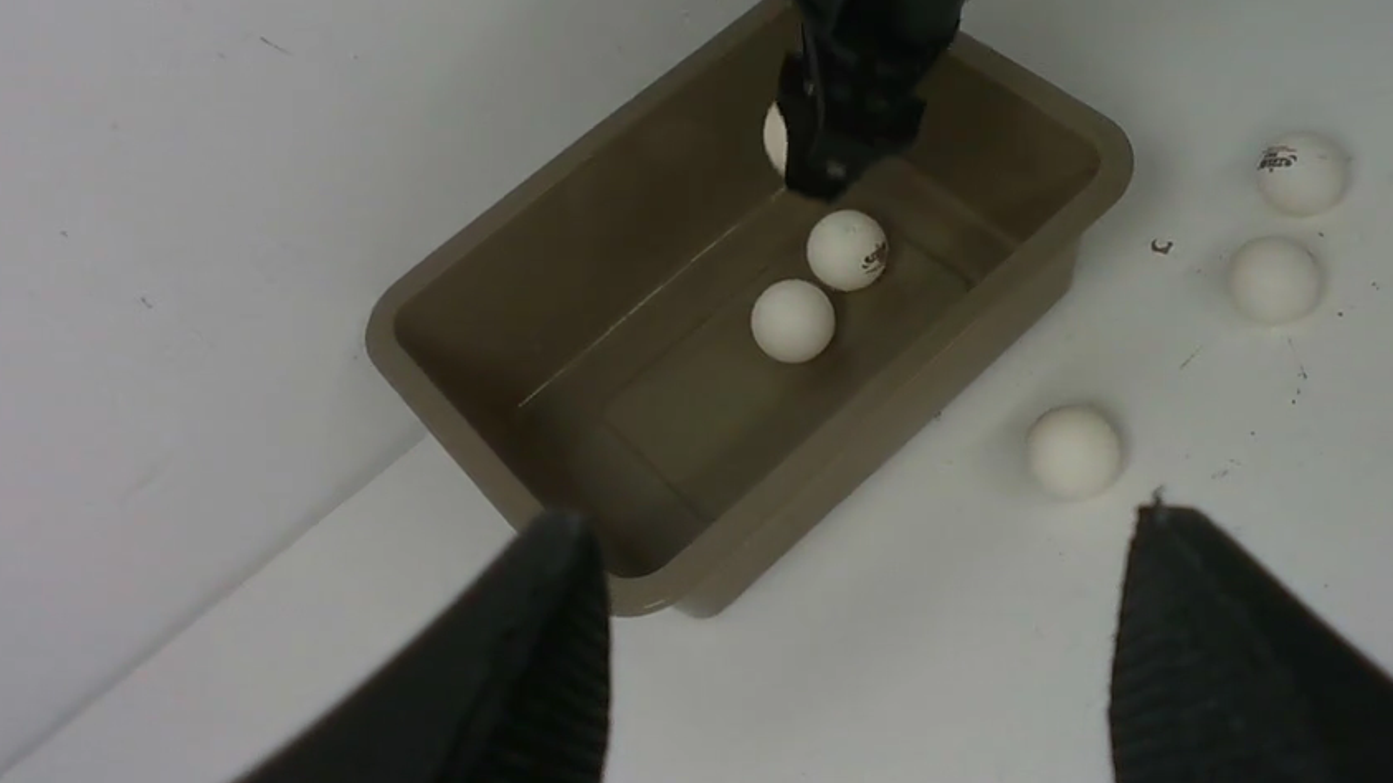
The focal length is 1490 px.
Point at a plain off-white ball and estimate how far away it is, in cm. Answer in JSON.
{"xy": [1074, 446], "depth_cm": 61.9}
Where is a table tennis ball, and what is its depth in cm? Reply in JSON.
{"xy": [795, 314], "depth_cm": 69.4}
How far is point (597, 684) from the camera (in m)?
0.11
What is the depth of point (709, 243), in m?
0.78
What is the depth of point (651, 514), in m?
0.68
